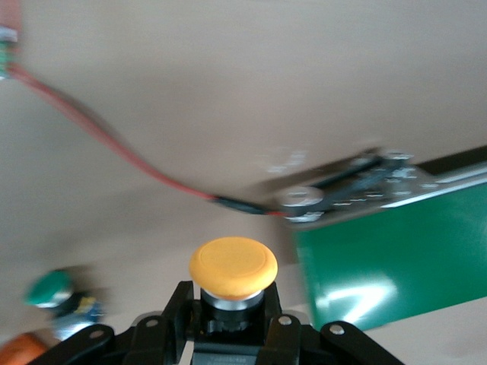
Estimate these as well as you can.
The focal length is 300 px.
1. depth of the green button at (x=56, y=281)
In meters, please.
0.294m
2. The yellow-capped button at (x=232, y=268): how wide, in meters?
0.038m
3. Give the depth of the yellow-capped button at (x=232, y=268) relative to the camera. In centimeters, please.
12.4cm
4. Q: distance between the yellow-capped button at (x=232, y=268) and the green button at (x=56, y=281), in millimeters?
259mm
